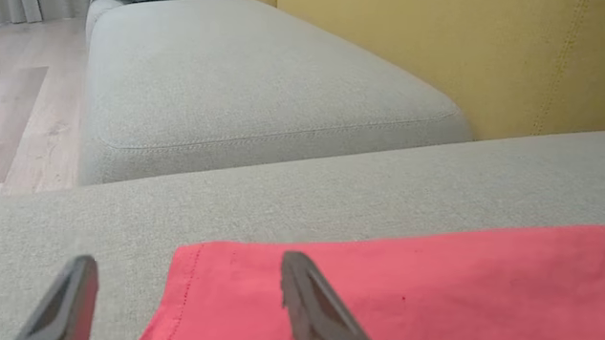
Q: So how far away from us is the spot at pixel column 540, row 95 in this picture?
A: 72.4 centimeters
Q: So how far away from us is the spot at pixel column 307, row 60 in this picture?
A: 82.9 centimeters
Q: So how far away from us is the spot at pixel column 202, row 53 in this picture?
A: 86.1 centimeters
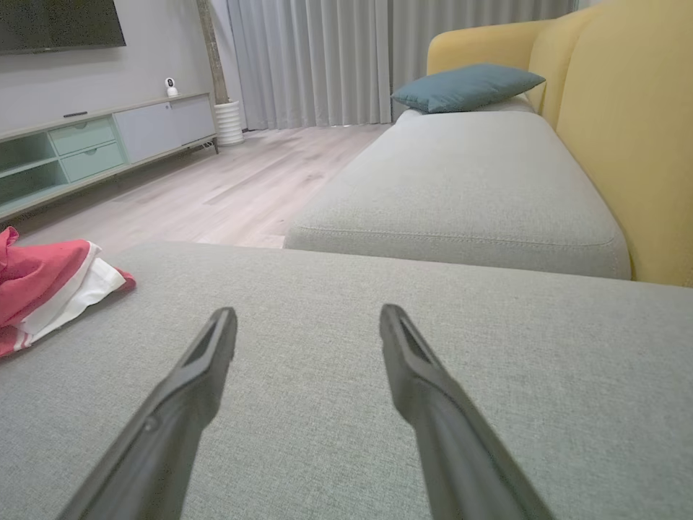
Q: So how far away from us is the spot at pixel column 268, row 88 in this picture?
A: 395.1 centimeters
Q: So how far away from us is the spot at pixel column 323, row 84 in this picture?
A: 376.0 centimeters
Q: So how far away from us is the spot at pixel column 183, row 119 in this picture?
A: 275.2 centimeters
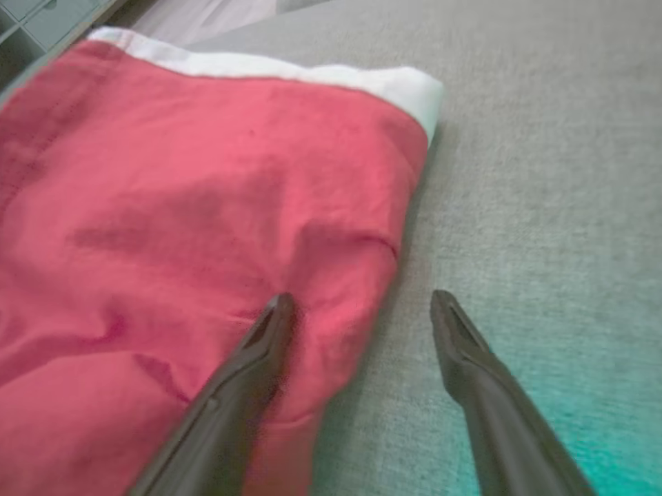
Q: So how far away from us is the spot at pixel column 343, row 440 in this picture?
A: 9.6 centimeters
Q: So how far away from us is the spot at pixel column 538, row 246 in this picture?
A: 9.7 centimeters
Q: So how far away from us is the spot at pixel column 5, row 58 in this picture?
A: 180.4 centimeters
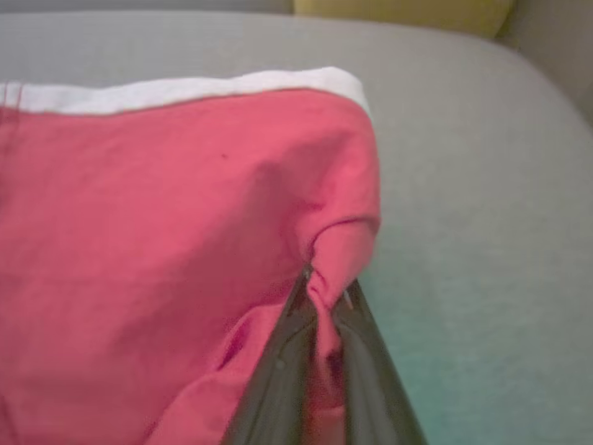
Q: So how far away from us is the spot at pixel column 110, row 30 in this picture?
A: 30.1 centimeters
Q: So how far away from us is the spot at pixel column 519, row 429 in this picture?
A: 12.8 centimeters
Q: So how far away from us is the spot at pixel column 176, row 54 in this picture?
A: 27.5 centimeters
